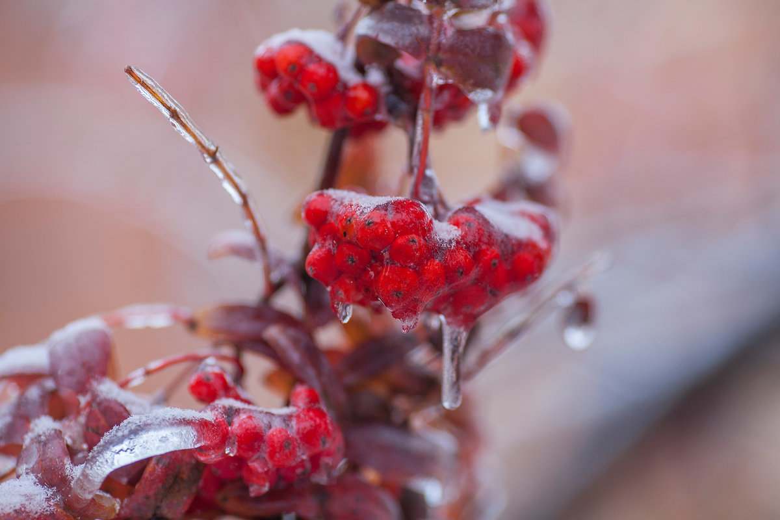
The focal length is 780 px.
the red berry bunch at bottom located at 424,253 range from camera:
15 centimeters
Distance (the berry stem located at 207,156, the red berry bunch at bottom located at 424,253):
5 centimeters
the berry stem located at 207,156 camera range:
17 centimeters
